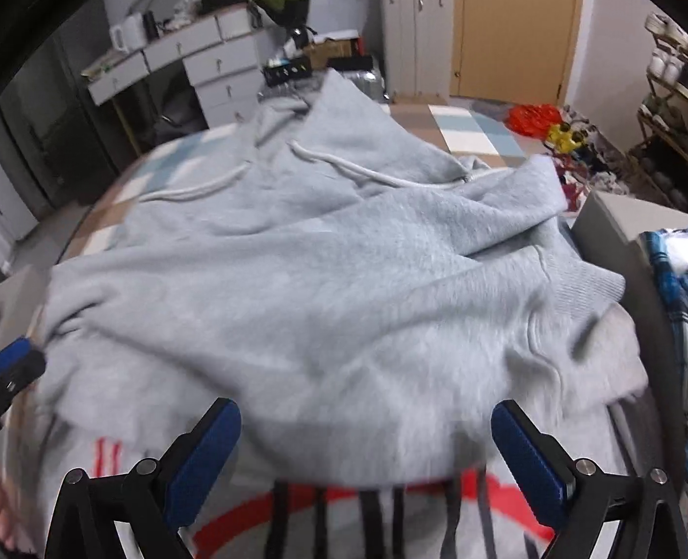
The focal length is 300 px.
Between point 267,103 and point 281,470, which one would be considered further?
point 267,103

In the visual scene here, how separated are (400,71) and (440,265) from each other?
48.25 inches

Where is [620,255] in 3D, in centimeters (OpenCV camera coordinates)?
(19.8, -2.5, 15.1)

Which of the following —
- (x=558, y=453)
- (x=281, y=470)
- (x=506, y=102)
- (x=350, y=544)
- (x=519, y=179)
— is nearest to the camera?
(x=558, y=453)

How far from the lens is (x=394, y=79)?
3.486 feet

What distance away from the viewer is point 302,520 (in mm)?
105

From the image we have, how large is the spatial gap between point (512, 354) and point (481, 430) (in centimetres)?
4.3

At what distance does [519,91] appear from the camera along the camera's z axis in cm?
138.5

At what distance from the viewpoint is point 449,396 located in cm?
12.6

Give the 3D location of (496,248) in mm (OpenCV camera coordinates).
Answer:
(102, -23, 187)

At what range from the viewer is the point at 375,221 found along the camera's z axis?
0.197 m

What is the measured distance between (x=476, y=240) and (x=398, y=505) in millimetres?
165

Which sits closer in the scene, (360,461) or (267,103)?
(360,461)

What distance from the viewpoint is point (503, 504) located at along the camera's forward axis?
9.7 centimetres

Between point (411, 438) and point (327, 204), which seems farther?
point (327, 204)

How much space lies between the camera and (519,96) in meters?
1.410

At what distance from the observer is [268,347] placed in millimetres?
163

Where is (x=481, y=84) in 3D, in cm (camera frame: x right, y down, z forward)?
(78.2, -120.8, 140.7)

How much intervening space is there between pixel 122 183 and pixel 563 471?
1.994 ft

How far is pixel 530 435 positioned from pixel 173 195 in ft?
1.140

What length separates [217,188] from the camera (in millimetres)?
282

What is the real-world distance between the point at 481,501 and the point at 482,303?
0.101 meters

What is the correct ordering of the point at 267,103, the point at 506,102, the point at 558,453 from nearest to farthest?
the point at 558,453, the point at 267,103, the point at 506,102
